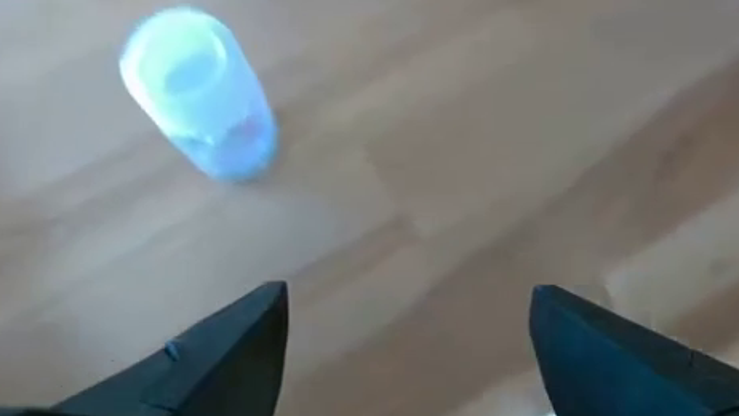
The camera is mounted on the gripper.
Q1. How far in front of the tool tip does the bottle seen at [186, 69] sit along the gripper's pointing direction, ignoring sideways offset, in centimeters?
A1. 5

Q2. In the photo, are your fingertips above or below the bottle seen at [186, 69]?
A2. below

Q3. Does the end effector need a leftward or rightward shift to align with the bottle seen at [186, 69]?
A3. left

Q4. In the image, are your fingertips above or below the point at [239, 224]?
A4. below

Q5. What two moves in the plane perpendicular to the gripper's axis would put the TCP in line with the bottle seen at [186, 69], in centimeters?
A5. 6 to the left, 5 up

